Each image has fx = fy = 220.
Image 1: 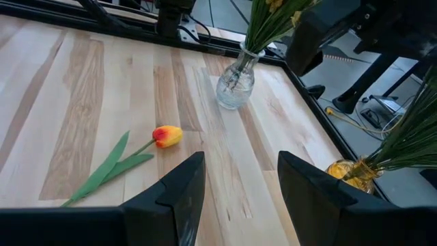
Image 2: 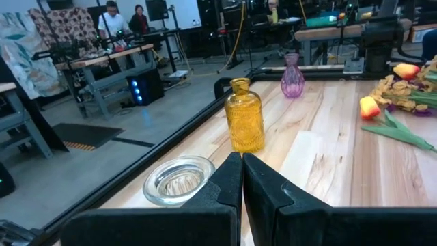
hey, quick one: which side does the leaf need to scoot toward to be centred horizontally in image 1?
right
